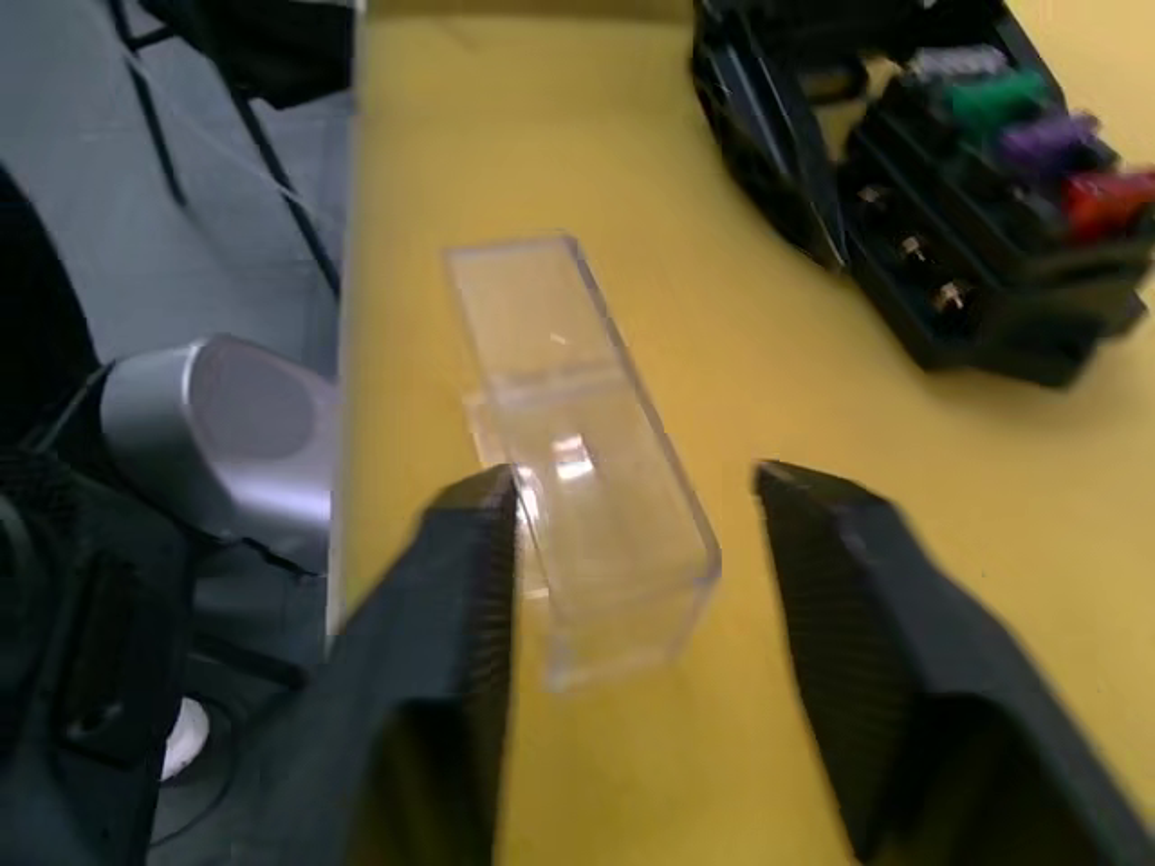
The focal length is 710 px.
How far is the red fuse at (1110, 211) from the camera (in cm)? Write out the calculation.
Real size ≈ 1.1 cm
Edge pixels: (1109, 174), (1112, 233)
Apparent size = √((1112 - 1109)² + (233 - 174)²) = 59 px
Depth = focal length · real size / apparent size = 710 · 1.1 / 59 = 13.2 cm
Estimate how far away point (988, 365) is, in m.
0.148
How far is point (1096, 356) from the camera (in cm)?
15.6
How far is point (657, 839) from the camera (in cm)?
9.4
